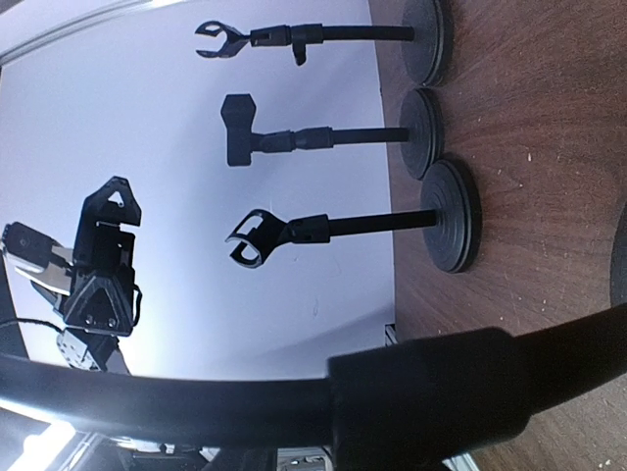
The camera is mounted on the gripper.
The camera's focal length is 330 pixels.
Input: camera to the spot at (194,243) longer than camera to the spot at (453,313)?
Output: Yes
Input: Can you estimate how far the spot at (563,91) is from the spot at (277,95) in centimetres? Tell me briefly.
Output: Best guess: 52.0 centimetres.
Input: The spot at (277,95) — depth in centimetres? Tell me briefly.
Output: Approximately 58.0 centimetres.
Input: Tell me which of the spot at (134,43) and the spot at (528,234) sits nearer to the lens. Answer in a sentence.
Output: The spot at (528,234) is closest.
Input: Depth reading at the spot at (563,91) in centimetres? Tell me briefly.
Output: Depth: 13.9 centimetres.
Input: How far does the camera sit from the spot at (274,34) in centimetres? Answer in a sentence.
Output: The camera is 29.0 centimetres from the spot at (274,34).
